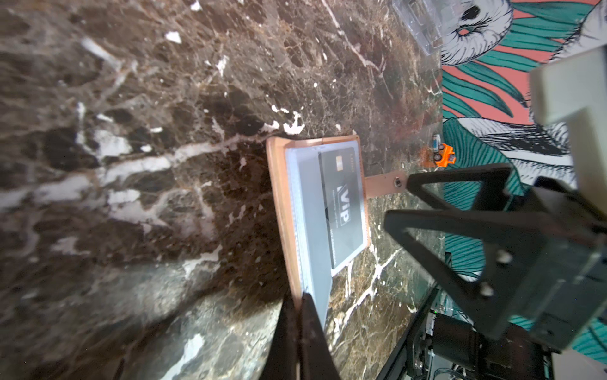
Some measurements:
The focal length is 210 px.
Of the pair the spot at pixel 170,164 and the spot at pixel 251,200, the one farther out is the spot at pixel 251,200.
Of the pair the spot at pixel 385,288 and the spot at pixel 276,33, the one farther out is the spot at pixel 385,288.
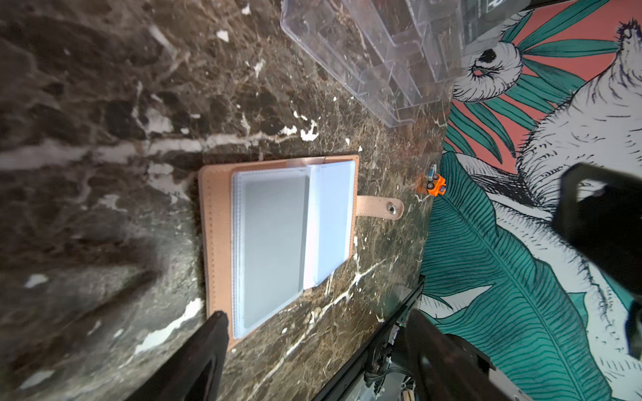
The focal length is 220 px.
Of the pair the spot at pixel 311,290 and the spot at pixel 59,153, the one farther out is the spot at pixel 311,290.
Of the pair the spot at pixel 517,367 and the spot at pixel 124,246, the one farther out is the spot at pixel 517,367.
